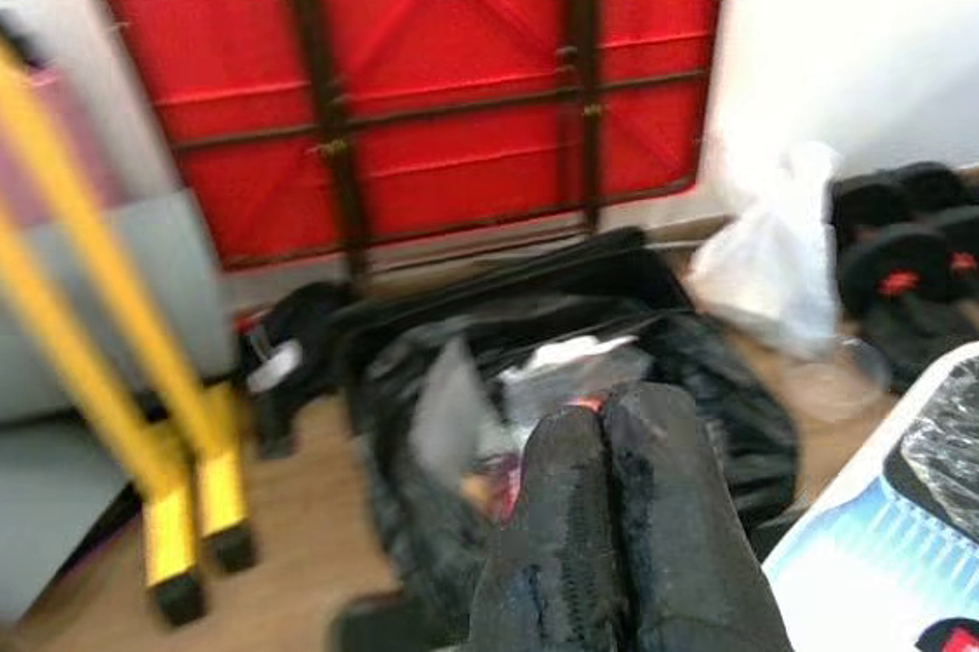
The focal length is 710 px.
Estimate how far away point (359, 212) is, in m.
1.056
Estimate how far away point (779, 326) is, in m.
1.195
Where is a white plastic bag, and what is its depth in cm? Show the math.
Location: (783, 247)
Edge pixels: (753, 337), (807, 141)
Size in pixels = √((807 - 753)² + (337 - 141)²) = 203 px
Actual size ≈ 34.6 cm
Distance = focal length · actual size / size in pixels = 710 · 34.6 / 203 = 121.0 cm
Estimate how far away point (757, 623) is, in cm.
6.3
